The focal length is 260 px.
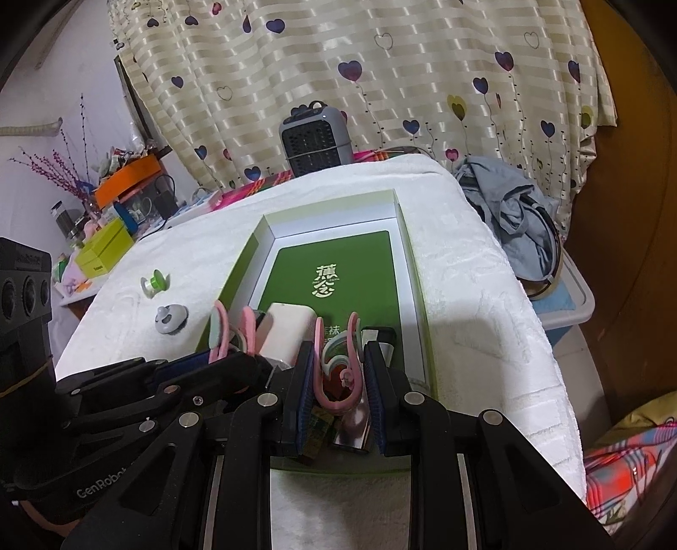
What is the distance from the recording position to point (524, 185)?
14.44 inches

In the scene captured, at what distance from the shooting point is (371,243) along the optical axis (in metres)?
0.24

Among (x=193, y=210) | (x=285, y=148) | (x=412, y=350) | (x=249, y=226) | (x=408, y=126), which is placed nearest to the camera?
(x=412, y=350)

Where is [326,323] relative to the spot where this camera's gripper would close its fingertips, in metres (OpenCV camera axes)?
(-0.009, -0.007, 0.059)

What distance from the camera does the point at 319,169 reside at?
0.40m

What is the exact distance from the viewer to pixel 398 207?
0.23m

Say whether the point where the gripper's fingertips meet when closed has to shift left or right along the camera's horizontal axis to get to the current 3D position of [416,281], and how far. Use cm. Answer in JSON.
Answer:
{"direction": "right", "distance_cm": 4.8}

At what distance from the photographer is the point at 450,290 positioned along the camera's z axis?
0.18 m

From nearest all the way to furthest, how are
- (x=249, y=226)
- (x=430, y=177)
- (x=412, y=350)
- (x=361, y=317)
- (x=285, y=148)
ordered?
(x=412, y=350) → (x=361, y=317) → (x=430, y=177) → (x=249, y=226) → (x=285, y=148)

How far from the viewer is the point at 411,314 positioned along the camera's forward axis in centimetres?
17.3

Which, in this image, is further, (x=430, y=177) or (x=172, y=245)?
(x=172, y=245)

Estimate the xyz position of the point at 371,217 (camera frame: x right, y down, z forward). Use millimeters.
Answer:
(37, -70, 269)

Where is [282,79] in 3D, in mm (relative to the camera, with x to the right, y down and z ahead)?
(-137, -516, 497)

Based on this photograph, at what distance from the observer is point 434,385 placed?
4.03 inches

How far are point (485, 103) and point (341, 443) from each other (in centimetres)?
73.3

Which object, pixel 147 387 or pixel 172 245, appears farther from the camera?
pixel 172 245

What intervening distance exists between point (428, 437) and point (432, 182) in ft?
1.04

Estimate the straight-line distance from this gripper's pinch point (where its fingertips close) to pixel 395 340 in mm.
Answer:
48

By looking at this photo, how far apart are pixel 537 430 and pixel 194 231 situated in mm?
519

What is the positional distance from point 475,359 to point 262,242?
227 millimetres

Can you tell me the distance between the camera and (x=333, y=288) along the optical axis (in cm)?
21.4

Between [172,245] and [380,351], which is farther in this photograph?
[172,245]

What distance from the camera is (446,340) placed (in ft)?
0.49

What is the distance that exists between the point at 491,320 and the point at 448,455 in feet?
0.40

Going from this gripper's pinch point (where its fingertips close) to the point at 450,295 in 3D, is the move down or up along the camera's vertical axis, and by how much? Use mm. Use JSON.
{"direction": "up", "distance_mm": 28}

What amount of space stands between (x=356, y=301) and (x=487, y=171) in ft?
1.51

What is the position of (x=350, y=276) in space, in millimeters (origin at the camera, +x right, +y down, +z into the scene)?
(12, -5, 218)
